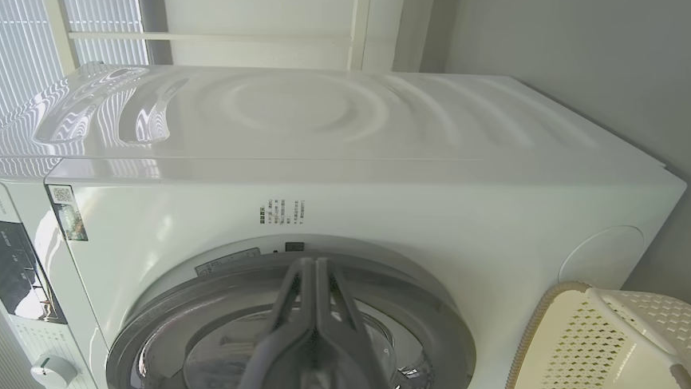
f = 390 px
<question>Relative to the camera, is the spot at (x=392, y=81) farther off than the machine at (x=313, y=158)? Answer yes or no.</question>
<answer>yes</answer>
